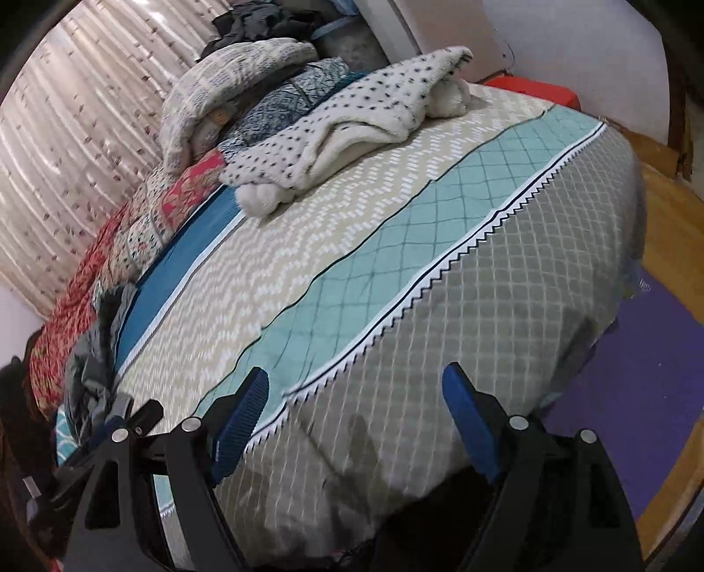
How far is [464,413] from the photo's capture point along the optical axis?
86 mm

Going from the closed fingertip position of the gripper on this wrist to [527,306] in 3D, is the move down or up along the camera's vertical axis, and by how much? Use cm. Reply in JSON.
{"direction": "up", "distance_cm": 3.1}

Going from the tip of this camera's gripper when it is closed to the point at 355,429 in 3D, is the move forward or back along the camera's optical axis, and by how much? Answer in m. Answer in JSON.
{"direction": "forward", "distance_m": 0.043}

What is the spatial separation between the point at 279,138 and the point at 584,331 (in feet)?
1.549

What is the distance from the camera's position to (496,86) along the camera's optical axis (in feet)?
1.058

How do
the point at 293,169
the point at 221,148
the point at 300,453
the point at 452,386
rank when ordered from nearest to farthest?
the point at 452,386
the point at 300,453
the point at 293,169
the point at 221,148

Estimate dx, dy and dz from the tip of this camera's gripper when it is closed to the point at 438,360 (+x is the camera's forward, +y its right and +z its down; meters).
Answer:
(0.036, 0.054, 0.004)

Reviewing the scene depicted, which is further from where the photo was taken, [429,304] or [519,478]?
[429,304]

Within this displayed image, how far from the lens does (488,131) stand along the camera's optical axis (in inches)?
9.93

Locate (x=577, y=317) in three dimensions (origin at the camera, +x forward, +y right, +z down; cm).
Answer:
(13.6, 15.3, 1.3)

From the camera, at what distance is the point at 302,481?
16.9 centimetres

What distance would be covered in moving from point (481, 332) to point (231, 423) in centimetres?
14.9

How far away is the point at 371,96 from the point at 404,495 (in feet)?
1.519

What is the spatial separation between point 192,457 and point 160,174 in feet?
3.947

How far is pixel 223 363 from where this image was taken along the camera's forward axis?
0.905ft

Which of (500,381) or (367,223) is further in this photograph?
(367,223)

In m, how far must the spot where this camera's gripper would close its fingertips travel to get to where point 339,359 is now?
0.081

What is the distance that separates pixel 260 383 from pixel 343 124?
36.3cm

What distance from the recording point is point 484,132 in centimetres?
25.3

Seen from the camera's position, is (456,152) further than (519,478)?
Yes

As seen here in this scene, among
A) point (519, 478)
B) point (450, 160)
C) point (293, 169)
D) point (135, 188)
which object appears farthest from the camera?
point (135, 188)

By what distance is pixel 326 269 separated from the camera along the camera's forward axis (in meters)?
0.258

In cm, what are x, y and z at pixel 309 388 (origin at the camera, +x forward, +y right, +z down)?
(20.5, -3.5, 7.2)

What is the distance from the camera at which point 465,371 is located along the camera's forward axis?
154 millimetres

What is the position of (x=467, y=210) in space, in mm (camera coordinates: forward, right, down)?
(211, 99, -77)

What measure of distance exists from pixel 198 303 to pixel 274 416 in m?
0.264

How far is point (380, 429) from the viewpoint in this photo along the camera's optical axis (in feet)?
0.542
